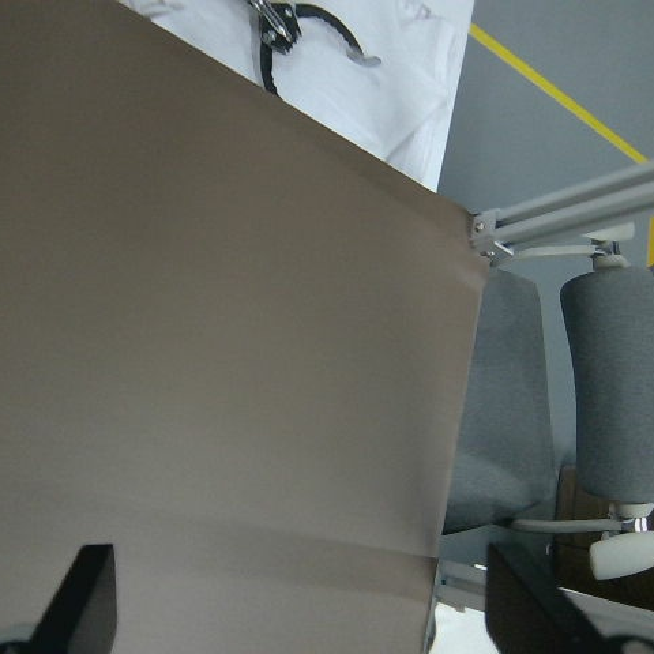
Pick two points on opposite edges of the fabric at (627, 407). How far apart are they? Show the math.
True span ≈ 39.3 cm
Opposite edges: (614, 268), (637, 501)
Span in pixels = √((637 − 614)² + (501 − 268)²) = 234 px
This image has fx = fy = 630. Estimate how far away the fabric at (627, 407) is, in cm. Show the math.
Distance = focal length × true span ÷ span in pixels = 630 × 39.3 ÷ 234 = 105.8 cm
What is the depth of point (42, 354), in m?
0.383
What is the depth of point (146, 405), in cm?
41.2
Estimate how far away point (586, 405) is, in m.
1.072
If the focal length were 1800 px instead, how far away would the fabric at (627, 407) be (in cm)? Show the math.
Distance = focal length × true span ÷ span in pixels = 1800 × 39.3 ÷ 234 = 302.3 cm
